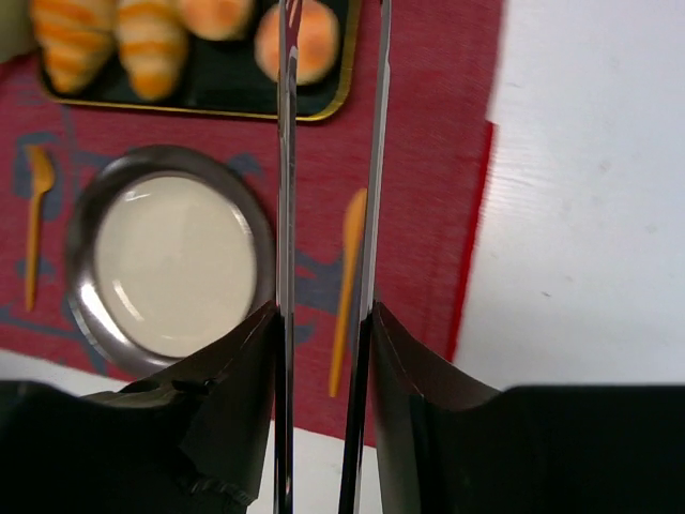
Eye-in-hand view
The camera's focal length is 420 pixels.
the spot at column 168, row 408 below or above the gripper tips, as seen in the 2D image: below
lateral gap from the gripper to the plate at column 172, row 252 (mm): left: 159
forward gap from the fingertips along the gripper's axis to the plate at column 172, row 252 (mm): 180
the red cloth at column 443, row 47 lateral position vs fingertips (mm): right: 87
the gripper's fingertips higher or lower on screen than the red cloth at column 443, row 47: lower
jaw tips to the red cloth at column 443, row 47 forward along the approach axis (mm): 271
